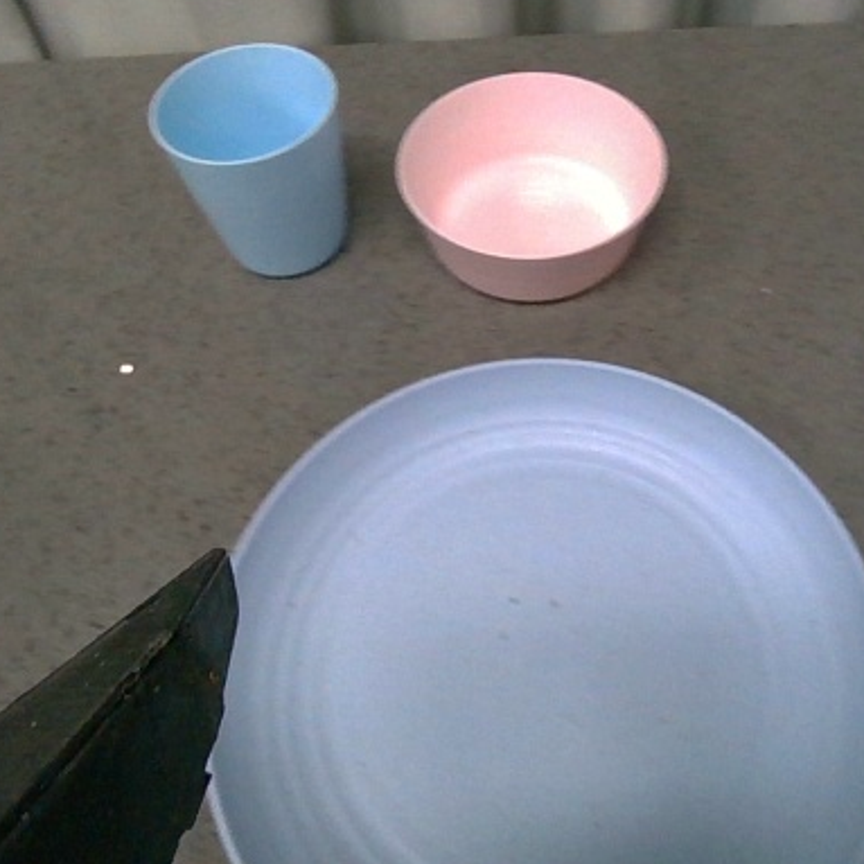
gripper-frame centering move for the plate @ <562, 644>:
right by 1 cm, then down by 17 cm
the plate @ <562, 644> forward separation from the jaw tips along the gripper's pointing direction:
14 cm
